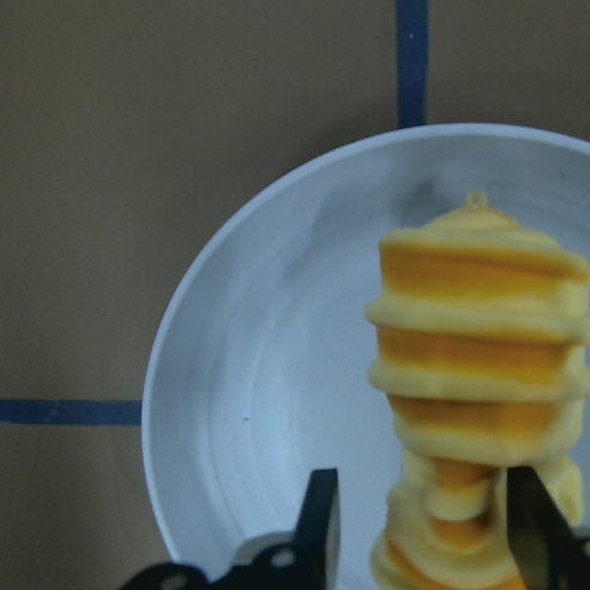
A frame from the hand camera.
**In gripper terms, how much left/right and up/down until the tool tip points at the plate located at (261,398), in m? Answer in JSON. Positive means right and down.**
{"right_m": -0.054, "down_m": -0.016}

**0.058 m forward along the gripper axis — would that still leave it short of the plate? Answer in JSON.**
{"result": false}

